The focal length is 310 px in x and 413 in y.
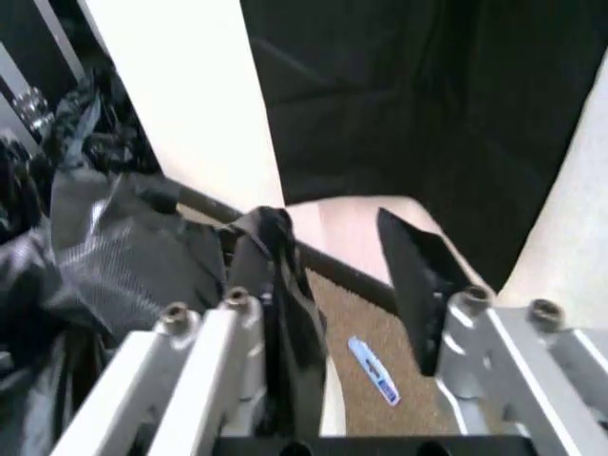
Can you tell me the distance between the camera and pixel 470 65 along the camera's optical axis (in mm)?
247

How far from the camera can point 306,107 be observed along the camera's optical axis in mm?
352

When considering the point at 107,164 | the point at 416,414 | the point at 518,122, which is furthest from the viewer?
the point at 107,164

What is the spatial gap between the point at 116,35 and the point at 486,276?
26.47 inches

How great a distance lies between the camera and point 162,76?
1.845ft

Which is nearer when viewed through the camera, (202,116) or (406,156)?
(406,156)

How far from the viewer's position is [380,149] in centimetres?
36.5

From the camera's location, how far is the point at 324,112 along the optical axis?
0.352 m

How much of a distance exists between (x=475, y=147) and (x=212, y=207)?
1.903 ft

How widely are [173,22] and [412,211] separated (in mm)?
412

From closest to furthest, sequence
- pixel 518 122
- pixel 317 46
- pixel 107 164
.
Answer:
1. pixel 518 122
2. pixel 317 46
3. pixel 107 164

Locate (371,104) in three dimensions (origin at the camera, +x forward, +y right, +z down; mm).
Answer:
(336, 78, -102)

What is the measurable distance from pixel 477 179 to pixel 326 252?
12.61 inches

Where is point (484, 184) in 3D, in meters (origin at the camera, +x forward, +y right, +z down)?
(0.281, 0.168, -0.030)

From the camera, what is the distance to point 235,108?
0.498m

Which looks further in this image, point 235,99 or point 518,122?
point 235,99

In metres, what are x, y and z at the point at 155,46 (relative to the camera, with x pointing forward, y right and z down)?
(0.529, -0.248, -0.235)

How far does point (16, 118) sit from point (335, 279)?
969mm

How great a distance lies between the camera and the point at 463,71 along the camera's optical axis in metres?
0.257

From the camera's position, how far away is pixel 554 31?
0.627 ft

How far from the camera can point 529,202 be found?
24.8cm

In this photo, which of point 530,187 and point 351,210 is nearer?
point 530,187

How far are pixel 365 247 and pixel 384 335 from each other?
0.127 m
